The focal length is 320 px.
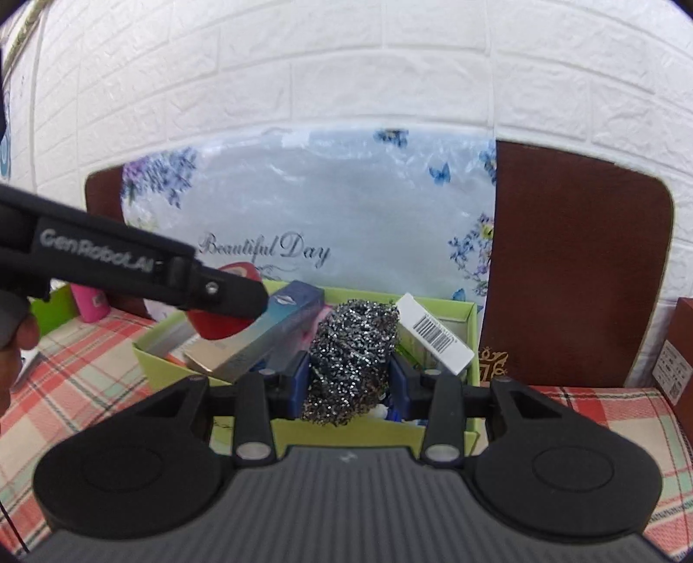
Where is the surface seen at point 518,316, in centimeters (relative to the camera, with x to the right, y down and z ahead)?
(17.0, 3.6, 28.7)

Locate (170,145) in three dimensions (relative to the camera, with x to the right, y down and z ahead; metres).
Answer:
(-0.239, -0.183, 0.362)

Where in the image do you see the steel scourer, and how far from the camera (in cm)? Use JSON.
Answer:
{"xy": [351, 359], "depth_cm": 13.0}

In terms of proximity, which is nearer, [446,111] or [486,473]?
[486,473]

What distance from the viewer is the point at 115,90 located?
35.7 cm

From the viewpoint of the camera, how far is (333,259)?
32.3 centimetres

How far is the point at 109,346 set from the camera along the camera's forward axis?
376mm

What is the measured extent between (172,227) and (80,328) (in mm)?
290

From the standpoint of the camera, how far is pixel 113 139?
0.391m

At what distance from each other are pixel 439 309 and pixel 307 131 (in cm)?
21.5

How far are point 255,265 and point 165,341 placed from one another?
0.441 ft

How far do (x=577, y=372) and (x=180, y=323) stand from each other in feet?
1.413

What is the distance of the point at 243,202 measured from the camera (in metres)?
0.330

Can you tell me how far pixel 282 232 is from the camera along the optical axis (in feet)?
1.080

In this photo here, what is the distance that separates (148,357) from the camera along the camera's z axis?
0.227 m

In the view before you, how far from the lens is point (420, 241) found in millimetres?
291

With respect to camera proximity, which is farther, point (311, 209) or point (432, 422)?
point (311, 209)

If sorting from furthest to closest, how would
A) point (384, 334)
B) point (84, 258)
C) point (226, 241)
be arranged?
point (226, 241) > point (384, 334) > point (84, 258)
